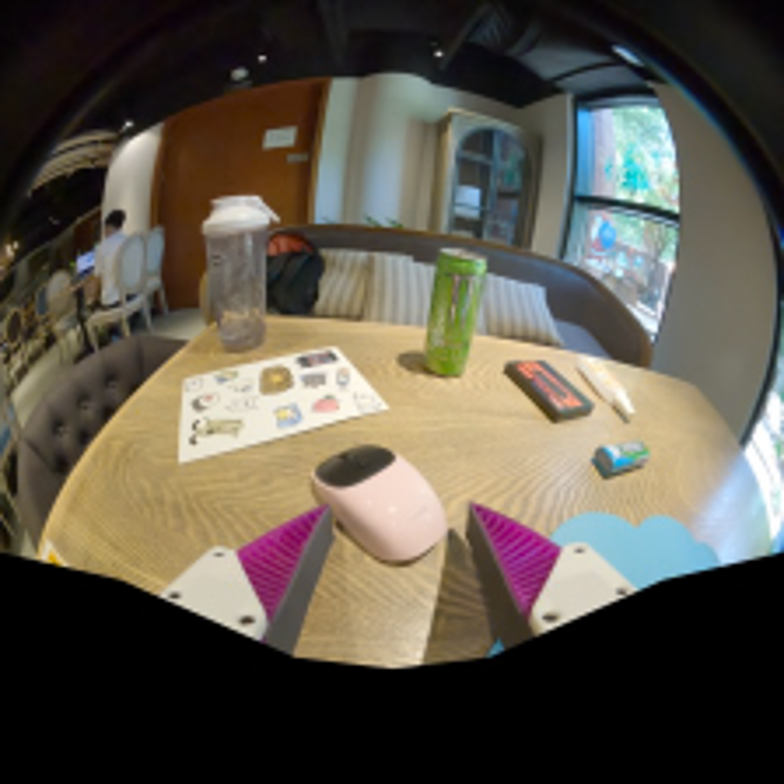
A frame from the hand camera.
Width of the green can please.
Around 4.8 cm
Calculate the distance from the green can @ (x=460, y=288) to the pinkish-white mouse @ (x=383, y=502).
Around 24.0 cm
